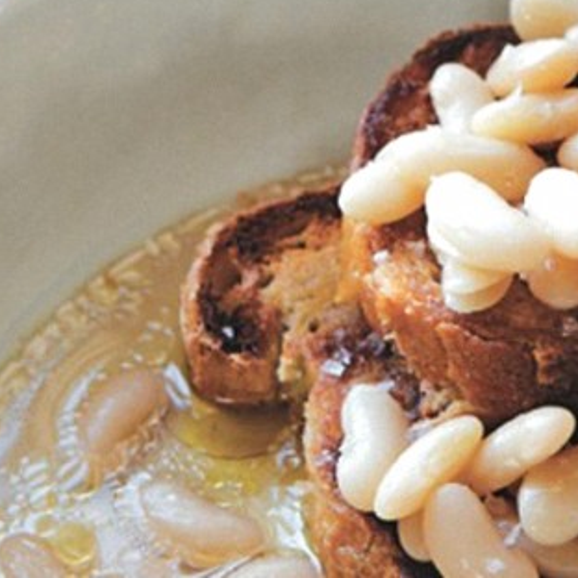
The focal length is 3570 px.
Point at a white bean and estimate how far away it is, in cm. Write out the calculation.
Pixel: (428, 160)
Edges: (339, 191), (534, 150)
Span in the image = √((534 − 339)² + (191 − 150)²) = 199 px
Physical span ≈ 2.1 cm
Distance from the camera = focal length × physical span ÷ span in the image = 3570 × 2.1 ÷ 199 = 37.7 cm
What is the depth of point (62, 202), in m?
0.404
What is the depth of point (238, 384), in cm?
38.4
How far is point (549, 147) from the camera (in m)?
0.376
